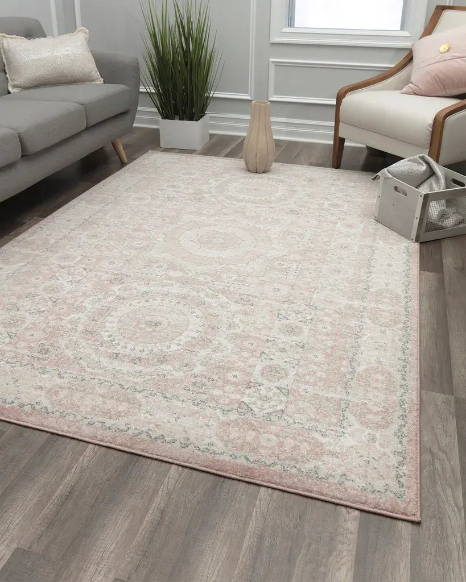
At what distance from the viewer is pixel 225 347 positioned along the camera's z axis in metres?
1.69

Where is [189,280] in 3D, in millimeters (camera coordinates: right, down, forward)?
(-162, -39, 2070)

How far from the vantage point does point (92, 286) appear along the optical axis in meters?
2.02

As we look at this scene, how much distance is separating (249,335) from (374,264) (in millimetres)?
732

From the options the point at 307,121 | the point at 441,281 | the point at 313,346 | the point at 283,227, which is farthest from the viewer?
the point at 307,121

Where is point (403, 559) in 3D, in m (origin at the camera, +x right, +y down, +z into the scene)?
(0.33, 0.52, 1.08)

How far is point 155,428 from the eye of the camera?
54.2 inches

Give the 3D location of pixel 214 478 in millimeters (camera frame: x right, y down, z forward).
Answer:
(-41, 421, 1257)

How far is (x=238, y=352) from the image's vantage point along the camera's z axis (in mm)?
1668

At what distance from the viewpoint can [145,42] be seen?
4.09 meters

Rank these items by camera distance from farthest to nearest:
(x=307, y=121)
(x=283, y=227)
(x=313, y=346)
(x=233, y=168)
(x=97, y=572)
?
(x=307, y=121) > (x=233, y=168) > (x=283, y=227) > (x=313, y=346) > (x=97, y=572)

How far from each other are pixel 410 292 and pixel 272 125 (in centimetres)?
251

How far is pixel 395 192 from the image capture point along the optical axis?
2465 millimetres

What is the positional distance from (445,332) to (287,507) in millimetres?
892

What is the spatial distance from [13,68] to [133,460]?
267 centimetres

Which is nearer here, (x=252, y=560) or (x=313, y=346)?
(x=252, y=560)

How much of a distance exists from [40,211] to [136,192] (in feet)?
1.64

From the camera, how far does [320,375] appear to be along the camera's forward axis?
1578 mm

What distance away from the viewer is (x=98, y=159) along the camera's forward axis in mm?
3547

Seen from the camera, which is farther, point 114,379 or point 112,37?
point 112,37

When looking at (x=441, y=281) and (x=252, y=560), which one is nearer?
(x=252, y=560)

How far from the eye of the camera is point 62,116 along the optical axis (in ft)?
8.82

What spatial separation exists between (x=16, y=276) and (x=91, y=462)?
103cm
